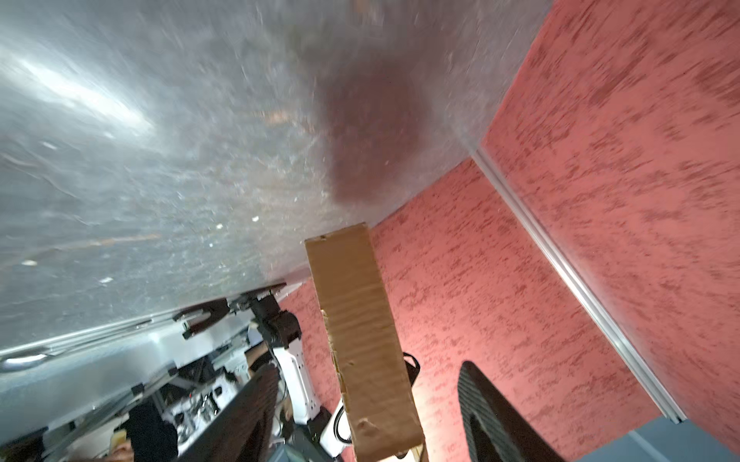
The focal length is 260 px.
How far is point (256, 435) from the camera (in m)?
0.080
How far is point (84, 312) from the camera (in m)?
0.297
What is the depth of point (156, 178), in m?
0.203
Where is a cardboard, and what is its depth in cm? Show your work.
Position in the image: (350, 291)
Edges: (332, 352), (397, 335)
Span in pixels = sqrt((397 - 332)**2 + (352 - 335)**2) = 67 px
Actual span ~ 4.9 cm
Depth = focal length * actual span / span in pixels = 260 * 4.9 / 67 = 19.0 cm
